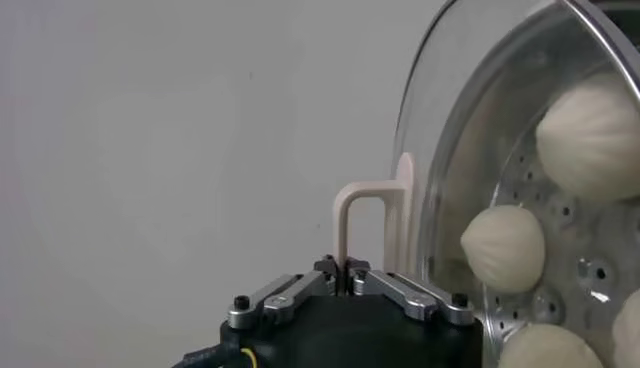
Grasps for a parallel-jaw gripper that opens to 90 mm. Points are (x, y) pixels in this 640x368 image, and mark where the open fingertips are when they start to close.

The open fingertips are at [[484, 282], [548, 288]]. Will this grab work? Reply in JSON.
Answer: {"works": false, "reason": "slips"}

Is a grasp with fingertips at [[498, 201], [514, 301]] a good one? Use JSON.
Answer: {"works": true}

